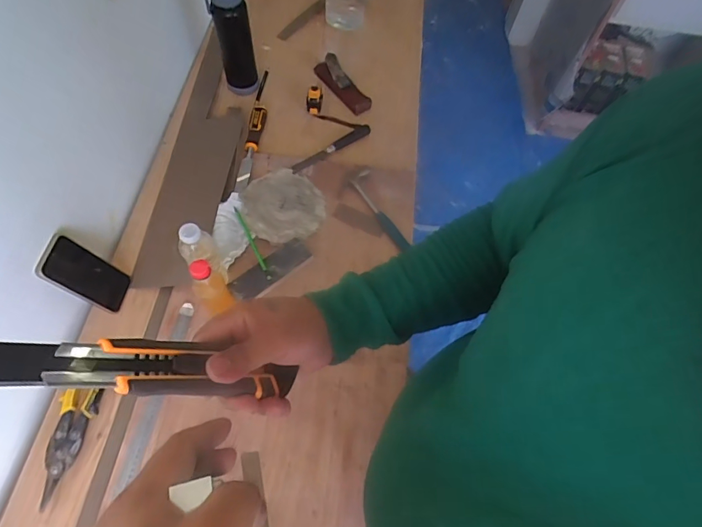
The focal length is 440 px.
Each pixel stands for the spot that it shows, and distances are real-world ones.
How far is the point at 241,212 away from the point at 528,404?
0.764 metres

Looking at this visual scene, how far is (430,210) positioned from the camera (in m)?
1.777

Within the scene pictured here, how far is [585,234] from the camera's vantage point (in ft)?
0.771

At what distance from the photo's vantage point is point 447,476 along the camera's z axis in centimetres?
27.4

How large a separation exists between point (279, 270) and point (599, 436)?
0.715 metres

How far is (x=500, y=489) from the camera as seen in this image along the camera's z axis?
0.763 ft

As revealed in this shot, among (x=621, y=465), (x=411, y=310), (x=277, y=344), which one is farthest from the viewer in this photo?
(x=411, y=310)

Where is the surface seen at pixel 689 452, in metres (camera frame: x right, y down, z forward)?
(0.127, 0.071, 0.164)

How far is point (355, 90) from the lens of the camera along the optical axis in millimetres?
1138

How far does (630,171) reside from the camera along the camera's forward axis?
9.00 inches

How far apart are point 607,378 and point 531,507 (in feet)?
0.245

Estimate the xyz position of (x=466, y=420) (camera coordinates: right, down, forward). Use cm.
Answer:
(7.1, 9.6, 26.6)

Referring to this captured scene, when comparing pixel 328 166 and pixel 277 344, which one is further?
pixel 328 166

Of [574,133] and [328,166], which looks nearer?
[328,166]

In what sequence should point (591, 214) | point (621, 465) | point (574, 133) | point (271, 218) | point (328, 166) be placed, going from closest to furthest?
point (621, 465) < point (591, 214) < point (271, 218) < point (328, 166) < point (574, 133)

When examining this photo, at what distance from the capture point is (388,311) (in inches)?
16.01

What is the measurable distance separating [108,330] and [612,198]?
881 mm

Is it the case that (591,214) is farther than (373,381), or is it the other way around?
(373,381)

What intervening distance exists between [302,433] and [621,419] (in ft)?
2.049

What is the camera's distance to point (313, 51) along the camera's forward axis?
1186 mm

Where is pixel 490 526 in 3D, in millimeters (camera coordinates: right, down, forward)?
(75, 141, 233)

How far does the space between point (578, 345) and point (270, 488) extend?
24.64 inches

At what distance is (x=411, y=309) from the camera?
0.413 meters
